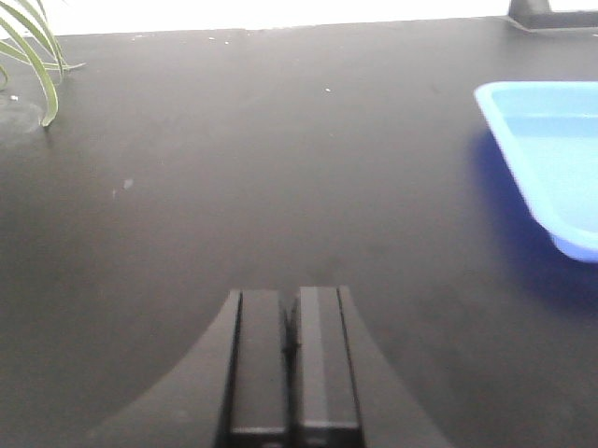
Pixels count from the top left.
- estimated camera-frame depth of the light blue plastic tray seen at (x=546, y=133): 17.2 in
